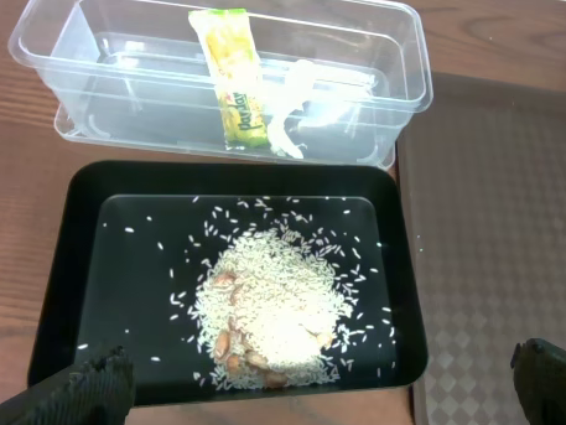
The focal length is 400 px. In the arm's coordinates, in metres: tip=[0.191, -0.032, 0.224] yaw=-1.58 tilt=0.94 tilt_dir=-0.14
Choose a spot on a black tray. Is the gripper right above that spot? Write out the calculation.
Black tray: at (109, 309)
Spot straight below the gripper: (260, 406)
Error right in the picture ≈ -0.123 m
Error up in the picture ≈ 0.067 m
Picture right, in the arm's axes = (cos(yaw), sin(yaw)) = (cos(-1.58), sin(-1.58)) = (-0.009, -1.000)
Picture up, in the arm's axes = (-sin(yaw), cos(yaw)) = (1.000, -0.009)
Move = error right × picture right + error up × picture up = -0.123 × (-0.009, -1.000) + 0.067 × (1.000, -0.009) = (0.068, 0.122) m
Target = tip + move = (0.191, -0.032) + (0.068, 0.122) = (0.259, 0.090) m
Length of the move = √(0.068² + 0.122²) = 0.140 m
Lined up (within 0.02 m)? 0.140 ≥ 0.02, so no
